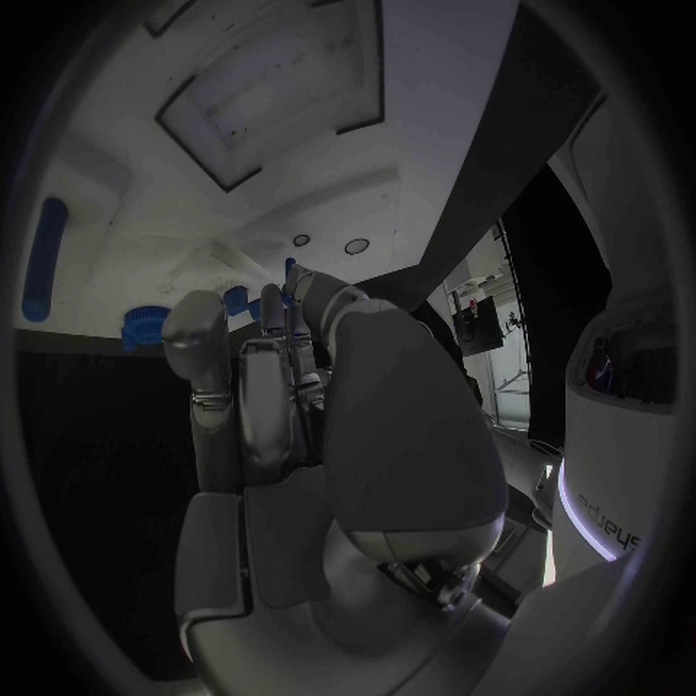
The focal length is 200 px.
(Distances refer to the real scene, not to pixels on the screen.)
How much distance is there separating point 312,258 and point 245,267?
2.29 inches

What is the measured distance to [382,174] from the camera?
95mm

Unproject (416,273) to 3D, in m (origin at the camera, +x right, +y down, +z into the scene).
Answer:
(0.119, -0.096, 0.293)

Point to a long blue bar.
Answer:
[45,260]

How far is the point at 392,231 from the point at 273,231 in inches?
3.95

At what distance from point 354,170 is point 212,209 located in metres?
0.081

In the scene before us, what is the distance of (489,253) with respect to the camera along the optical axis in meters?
1.281

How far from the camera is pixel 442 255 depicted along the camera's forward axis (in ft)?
0.803

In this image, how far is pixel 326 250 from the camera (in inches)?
6.25

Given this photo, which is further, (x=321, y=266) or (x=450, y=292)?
(x=450, y=292)

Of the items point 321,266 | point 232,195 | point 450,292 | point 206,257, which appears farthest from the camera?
point 450,292

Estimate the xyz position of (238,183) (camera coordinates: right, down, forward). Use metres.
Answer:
(-0.042, -0.053, 0.061)

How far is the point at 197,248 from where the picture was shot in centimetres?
10.3

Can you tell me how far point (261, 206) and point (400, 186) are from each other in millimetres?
88

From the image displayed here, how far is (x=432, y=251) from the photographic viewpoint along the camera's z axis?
226mm

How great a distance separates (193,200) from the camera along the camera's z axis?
72 mm

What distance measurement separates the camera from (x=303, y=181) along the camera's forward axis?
0.291 ft

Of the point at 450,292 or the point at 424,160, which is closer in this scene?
the point at 424,160
